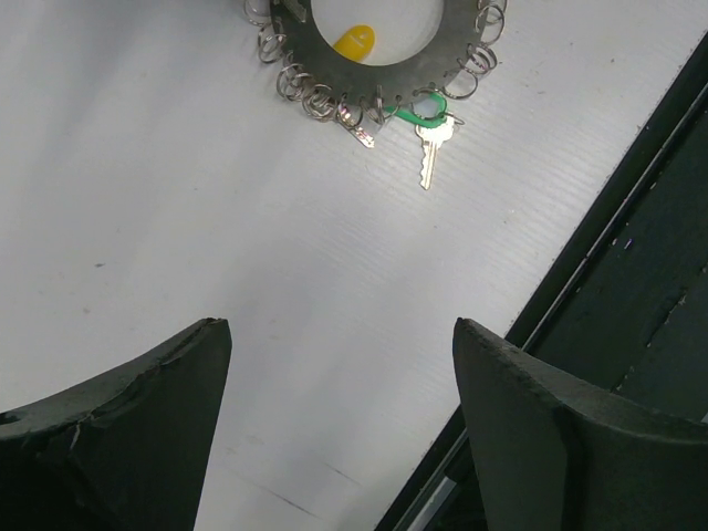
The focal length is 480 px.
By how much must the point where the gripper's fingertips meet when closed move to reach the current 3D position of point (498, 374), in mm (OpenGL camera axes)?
(36, -4, 44)

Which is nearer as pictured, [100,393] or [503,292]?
[100,393]

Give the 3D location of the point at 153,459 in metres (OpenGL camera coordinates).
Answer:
(-0.039, -0.037, -0.091)

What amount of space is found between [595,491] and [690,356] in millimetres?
343

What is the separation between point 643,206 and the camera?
33.0 centimetres

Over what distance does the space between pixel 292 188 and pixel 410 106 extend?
0.318 feet

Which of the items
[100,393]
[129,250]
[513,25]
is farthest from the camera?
[129,250]

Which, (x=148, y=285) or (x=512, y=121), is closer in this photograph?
(x=512, y=121)

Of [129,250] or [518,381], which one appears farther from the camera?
[129,250]

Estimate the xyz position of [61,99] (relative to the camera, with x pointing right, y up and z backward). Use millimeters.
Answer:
(-204, 116, -328)

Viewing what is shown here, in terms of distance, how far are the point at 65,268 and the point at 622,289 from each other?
0.397 metres

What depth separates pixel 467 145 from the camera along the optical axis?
0.326m

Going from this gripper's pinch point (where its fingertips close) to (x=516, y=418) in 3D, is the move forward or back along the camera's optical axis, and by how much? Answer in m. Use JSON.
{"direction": "back", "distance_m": 0.055}

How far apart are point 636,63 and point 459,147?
0.412 feet

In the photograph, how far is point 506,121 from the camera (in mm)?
323

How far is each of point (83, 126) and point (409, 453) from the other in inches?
13.02

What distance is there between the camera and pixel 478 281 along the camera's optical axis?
337 mm

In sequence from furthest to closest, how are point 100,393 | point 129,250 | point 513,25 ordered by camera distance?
point 129,250 > point 513,25 > point 100,393

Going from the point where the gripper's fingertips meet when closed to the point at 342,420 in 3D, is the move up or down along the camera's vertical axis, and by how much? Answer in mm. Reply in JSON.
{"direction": "down", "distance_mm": 95}

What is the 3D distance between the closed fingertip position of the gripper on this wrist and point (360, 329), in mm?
197

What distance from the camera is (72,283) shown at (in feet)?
1.132

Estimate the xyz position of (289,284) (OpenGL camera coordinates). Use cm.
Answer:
(-4.6, -1.4, -34.1)

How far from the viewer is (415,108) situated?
1.058ft

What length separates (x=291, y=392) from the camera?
352 millimetres

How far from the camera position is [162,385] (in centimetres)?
9.5

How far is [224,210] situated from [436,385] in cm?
19.6

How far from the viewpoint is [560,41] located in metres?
0.315
